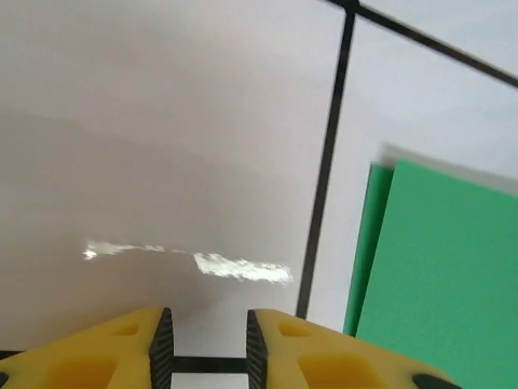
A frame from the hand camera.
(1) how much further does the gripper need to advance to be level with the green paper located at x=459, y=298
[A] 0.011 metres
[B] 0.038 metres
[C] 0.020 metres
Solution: B
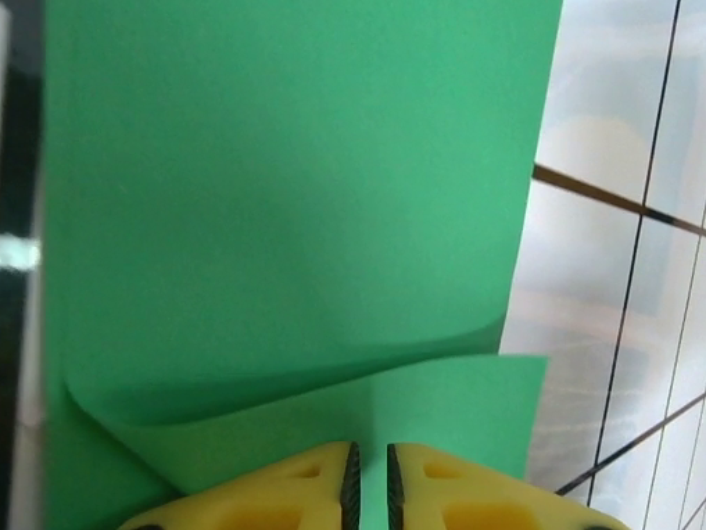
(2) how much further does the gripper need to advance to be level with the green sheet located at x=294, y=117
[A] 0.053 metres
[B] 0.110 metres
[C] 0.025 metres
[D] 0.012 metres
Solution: D
